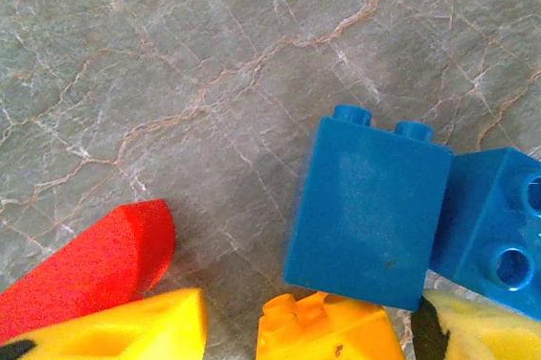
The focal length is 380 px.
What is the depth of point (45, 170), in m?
0.109
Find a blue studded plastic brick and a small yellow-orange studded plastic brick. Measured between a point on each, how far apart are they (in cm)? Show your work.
Blue studded plastic brick: pixel (367, 218), depth ≈ 8.4 cm
Small yellow-orange studded plastic brick: pixel (333, 348), depth ≈ 8.1 cm
Gap across the image ≈ 2.9 cm
Depth gap = 8.4 - 8.1 = 0.3 cm
Distance = sqrt(gap across the image^2 + depth gap^2) = sqrt(2.9^2 + 0.3^2) = 2.9 cm
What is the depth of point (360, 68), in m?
0.118
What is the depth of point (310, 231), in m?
0.083
